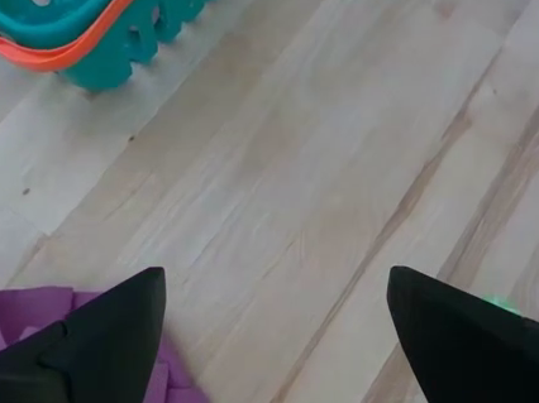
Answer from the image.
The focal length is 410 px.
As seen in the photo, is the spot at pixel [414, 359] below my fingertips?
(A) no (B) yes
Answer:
(B) yes
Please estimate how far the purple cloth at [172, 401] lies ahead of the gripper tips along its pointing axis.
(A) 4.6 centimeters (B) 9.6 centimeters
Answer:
(B) 9.6 centimeters
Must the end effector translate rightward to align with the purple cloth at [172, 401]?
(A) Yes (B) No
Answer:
(B) No
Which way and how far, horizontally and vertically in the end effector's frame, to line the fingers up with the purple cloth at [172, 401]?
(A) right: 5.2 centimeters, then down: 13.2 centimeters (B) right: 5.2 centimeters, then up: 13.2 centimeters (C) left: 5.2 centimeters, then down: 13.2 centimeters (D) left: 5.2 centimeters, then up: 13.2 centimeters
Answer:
(C) left: 5.2 centimeters, then down: 13.2 centimeters
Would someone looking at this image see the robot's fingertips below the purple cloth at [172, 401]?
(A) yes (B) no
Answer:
(B) no
